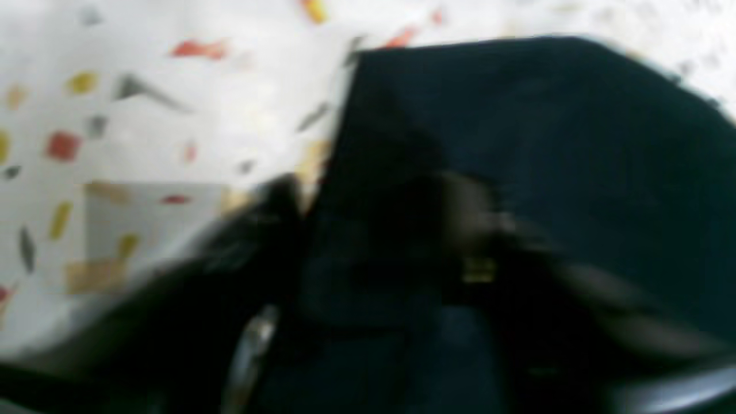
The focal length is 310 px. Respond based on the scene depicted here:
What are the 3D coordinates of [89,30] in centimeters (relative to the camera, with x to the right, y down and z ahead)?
(-9.9, -6.3, 10.6)

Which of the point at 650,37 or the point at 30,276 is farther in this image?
the point at 650,37

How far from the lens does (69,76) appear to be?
0.10m

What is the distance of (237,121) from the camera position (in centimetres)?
11.4

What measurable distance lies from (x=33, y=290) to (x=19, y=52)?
0.08 m

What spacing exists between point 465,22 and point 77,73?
0.14 metres

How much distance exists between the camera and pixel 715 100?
140 mm

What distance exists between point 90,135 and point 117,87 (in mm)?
19

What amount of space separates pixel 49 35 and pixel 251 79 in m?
0.07

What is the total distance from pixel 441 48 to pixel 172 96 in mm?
102

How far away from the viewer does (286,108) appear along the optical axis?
0.382 feet

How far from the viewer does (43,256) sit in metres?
0.10

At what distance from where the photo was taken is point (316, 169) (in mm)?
113

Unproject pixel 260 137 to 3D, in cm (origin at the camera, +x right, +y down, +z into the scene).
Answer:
(-4.2, -2.7, 11.5)

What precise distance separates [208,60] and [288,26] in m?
0.03

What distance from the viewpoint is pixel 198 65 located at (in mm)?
112

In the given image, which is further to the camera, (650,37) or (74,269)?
(650,37)

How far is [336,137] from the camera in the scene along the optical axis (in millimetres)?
114

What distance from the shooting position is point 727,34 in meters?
0.14

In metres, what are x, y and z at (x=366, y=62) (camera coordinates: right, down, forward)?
(-0.003, -0.057, 0.119)
